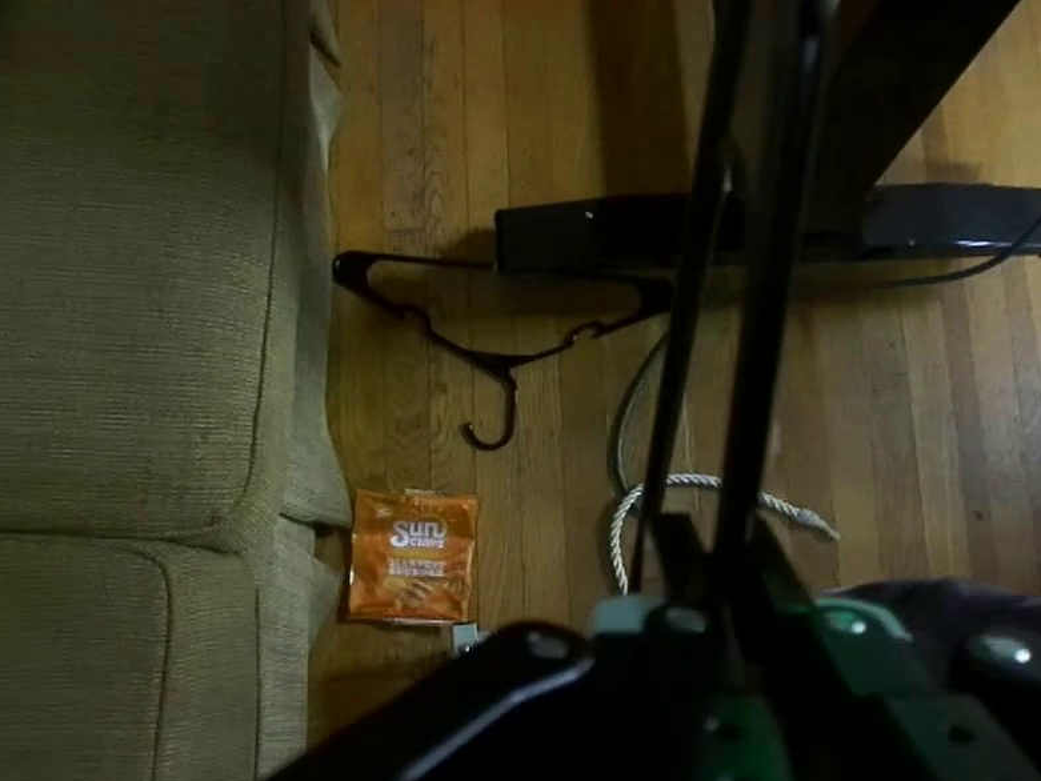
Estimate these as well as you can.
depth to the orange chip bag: 115.9 centimeters
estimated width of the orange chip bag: 14.8 centimeters
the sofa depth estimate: 68.5 centimeters
